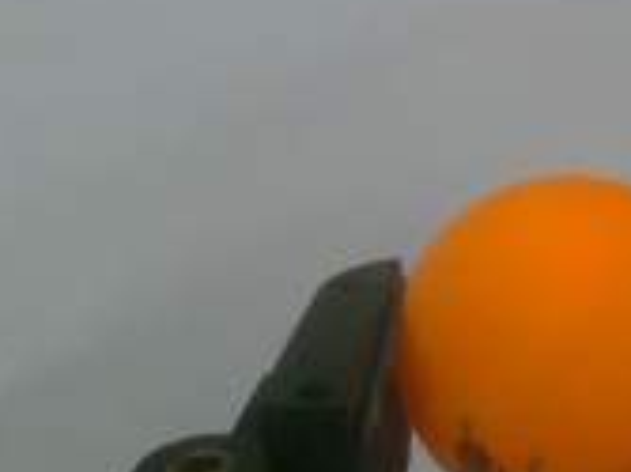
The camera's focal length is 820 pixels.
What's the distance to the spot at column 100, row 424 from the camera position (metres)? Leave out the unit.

0.193

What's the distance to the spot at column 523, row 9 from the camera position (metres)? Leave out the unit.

0.272

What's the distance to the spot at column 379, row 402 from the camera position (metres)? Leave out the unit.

0.081

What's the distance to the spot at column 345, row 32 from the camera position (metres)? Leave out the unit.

0.265

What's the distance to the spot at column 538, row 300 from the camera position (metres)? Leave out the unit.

0.069

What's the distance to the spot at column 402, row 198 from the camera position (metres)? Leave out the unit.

0.227

